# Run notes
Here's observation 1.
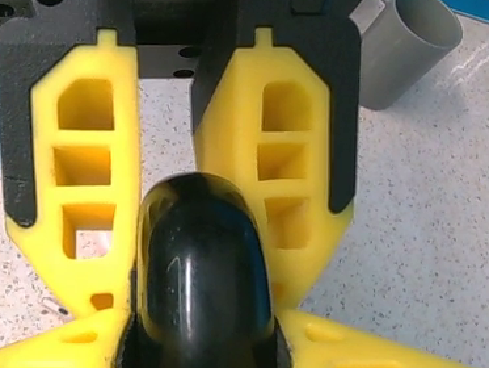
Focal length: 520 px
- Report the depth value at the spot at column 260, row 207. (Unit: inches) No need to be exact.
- 4 inches.
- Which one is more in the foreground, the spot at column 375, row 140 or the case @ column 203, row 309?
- The case @ column 203, row 309.
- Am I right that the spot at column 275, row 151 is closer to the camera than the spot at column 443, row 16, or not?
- Yes.
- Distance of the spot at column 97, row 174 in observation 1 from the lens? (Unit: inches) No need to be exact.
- 4 inches.
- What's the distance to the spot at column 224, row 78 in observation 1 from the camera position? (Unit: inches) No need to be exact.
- 4 inches.
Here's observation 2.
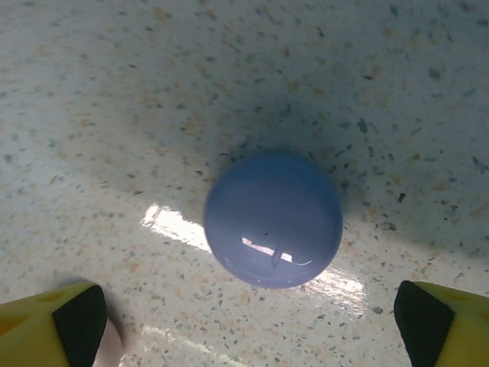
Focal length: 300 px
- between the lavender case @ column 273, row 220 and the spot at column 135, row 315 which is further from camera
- The spot at column 135, row 315.
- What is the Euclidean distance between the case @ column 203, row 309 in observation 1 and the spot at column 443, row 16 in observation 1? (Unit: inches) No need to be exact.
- 22 inches.
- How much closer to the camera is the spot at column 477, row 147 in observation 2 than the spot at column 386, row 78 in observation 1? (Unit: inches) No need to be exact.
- 18 inches.
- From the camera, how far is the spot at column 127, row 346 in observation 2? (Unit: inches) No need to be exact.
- 6 inches.
